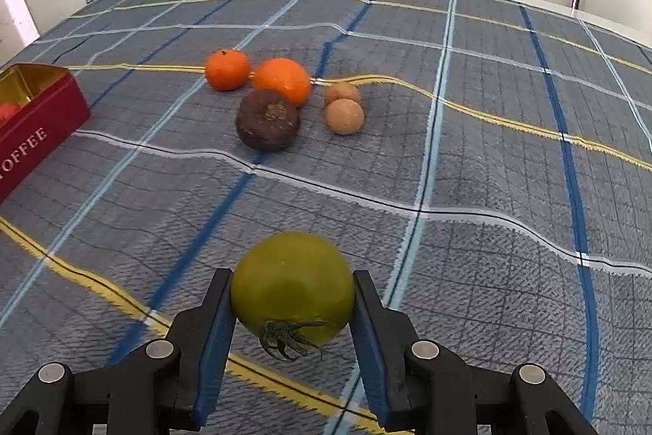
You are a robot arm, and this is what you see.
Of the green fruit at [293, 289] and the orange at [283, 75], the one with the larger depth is the orange.
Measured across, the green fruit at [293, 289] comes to 36 millimeters.
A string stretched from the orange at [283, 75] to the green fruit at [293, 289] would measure 182 millimeters.
